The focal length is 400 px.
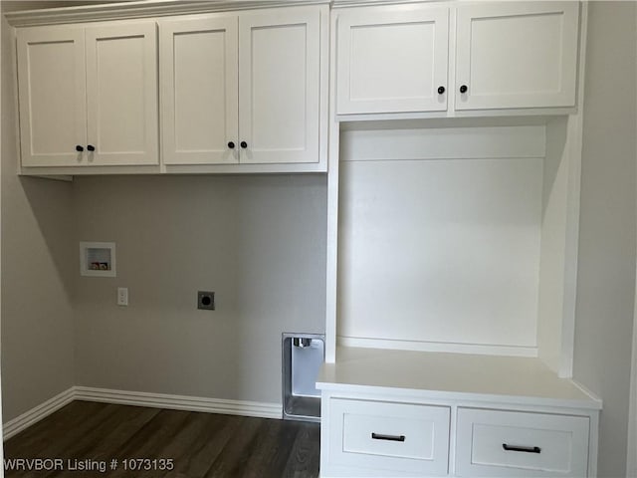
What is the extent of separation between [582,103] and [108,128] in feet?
7.18

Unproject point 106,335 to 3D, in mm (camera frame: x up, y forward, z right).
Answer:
(-619, 2576, -1369)

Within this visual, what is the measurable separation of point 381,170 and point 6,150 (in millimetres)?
1967

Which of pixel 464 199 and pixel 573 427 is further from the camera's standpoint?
pixel 464 199

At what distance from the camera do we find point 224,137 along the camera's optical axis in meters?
1.93

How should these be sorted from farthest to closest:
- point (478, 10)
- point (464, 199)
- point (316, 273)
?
point (316, 273) → point (464, 199) → point (478, 10)

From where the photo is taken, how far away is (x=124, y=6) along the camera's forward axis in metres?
1.96

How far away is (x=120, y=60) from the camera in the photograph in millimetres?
2006

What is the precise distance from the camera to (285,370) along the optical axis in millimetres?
2398

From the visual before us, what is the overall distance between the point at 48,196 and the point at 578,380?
9.52ft

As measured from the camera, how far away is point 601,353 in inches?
57.9

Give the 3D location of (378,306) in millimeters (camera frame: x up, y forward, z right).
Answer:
(-348, 2074, 312)

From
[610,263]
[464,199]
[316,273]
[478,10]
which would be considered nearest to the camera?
[610,263]

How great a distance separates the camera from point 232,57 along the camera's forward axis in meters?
1.89

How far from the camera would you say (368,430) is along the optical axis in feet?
5.44

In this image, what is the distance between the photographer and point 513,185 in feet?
6.39

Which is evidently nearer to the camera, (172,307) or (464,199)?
(464,199)

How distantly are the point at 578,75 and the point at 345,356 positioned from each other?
1.58 metres

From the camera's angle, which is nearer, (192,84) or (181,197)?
(192,84)

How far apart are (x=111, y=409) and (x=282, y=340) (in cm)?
119

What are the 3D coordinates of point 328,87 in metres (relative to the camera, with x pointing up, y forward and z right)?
(0.69, 1.81, 0.05)

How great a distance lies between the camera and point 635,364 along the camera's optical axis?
126 centimetres

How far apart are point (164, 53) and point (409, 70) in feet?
3.87
